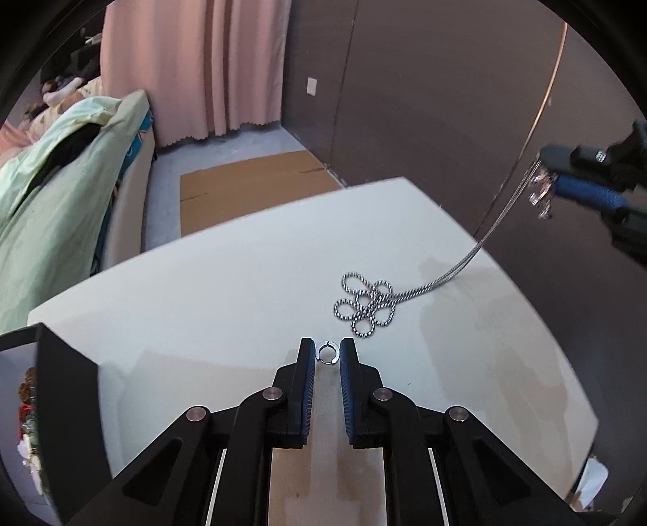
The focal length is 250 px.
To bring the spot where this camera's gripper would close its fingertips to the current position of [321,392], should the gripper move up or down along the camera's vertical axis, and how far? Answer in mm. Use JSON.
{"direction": "down", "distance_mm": 25}

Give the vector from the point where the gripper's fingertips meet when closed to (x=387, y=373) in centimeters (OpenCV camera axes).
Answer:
(3.6, 1.9, 0.4)

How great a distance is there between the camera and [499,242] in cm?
47.8

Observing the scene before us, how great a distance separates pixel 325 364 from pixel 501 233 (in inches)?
21.49

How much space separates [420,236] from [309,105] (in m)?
1.18

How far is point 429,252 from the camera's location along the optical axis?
194 mm

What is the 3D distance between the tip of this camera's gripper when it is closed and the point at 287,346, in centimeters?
2.3

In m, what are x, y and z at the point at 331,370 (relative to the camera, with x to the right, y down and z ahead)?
(0.003, 0.049, 0.133)

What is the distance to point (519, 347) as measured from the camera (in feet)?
0.48

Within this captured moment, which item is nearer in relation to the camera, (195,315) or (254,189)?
(195,315)

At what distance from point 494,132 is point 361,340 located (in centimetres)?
55.5

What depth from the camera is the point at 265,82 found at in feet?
3.42

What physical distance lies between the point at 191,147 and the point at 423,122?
1.29 m

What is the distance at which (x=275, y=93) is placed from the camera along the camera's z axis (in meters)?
1.15

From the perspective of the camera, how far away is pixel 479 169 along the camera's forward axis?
458 millimetres

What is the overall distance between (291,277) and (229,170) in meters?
1.09

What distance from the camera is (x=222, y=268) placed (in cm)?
16.4

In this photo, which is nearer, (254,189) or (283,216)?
(283,216)

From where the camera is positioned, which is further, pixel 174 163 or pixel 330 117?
pixel 174 163

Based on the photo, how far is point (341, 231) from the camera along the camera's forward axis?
0.20 metres

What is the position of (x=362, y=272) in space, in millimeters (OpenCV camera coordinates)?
(26, -6, 175)

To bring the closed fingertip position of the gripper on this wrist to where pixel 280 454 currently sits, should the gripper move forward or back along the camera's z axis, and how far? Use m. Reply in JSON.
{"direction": "back", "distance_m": 0.029}

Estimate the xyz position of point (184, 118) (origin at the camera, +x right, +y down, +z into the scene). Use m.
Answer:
(-0.785, -0.907, 1.003)

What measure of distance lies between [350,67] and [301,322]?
976 millimetres

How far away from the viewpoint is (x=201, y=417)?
0.06 metres

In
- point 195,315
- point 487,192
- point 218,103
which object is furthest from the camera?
point 218,103

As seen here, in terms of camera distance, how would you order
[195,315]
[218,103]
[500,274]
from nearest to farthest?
1. [195,315]
2. [500,274]
3. [218,103]
